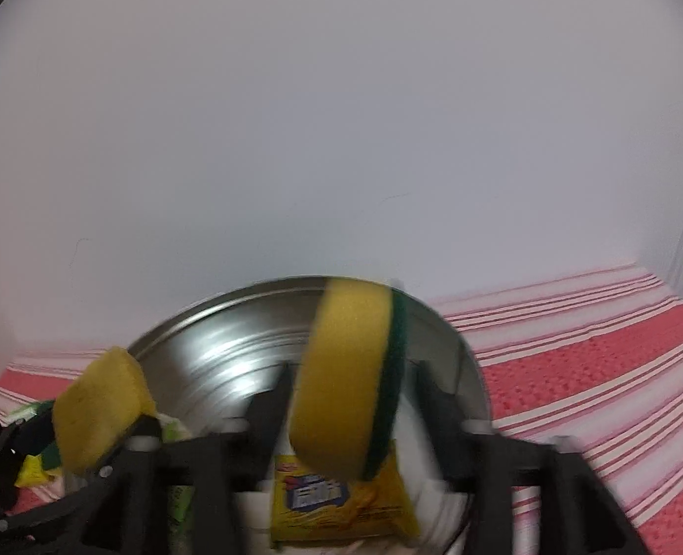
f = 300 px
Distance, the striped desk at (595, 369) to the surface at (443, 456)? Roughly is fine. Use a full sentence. Going straight from the striped desk at (595, 369) to the surface at (443, 456) covers 27 centimeters.
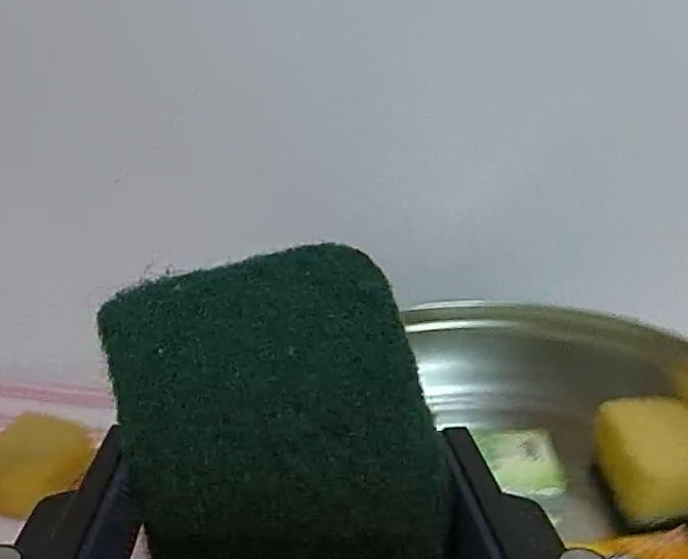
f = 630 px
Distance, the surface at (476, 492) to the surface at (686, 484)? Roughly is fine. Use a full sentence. Going straight from the surface at (476, 492) to the surface at (686, 484) covers 22 centimeters.
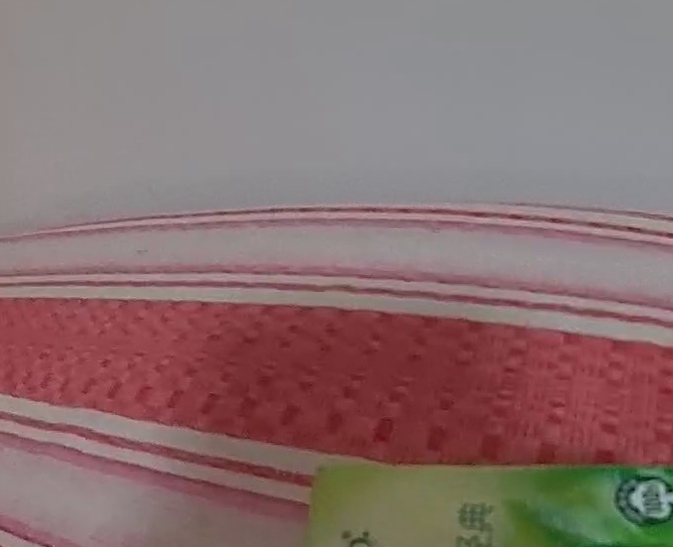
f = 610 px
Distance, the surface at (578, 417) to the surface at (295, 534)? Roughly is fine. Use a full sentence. Going straight from the surface at (578, 417) to the surface at (295, 534) covers 9 centimeters.
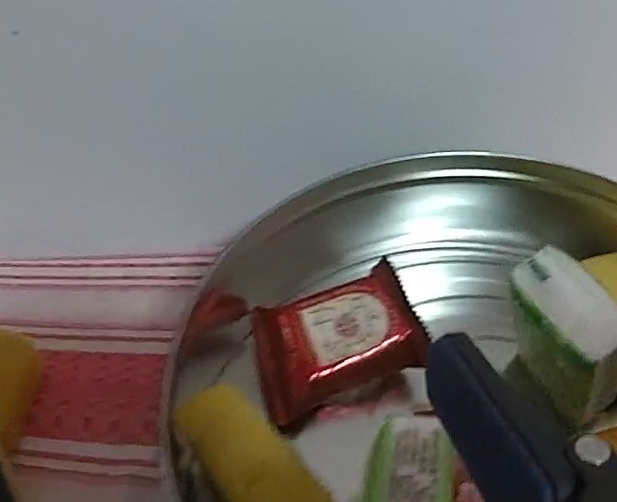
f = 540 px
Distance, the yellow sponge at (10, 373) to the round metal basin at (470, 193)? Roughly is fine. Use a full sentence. Going straight from the yellow sponge at (10, 373) to the round metal basin at (470, 193) covers 25 centimeters.
